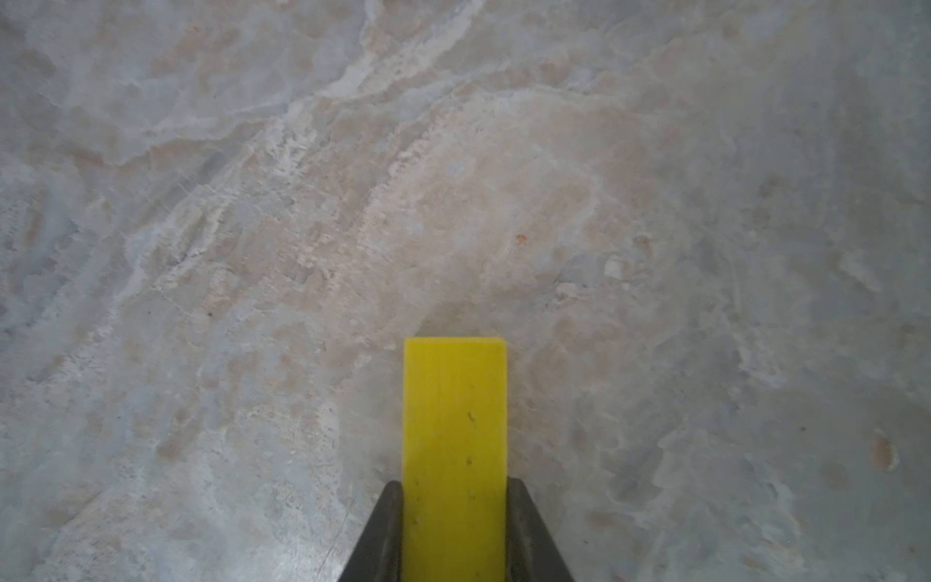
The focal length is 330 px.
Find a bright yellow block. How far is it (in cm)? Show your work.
Pixel: (454, 471)
Opposite edges: (402, 459), (506, 460)
Size in pixels = sqrt((506 - 402)^2 + (460 - 459)^2) = 104 px
Actual size ≈ 2.7 cm
Depth = focal length * actual size / size in pixels = 330 * 2.7 / 104 = 8.6 cm
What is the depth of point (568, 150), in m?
0.112
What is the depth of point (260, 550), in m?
0.104
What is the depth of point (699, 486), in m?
0.101
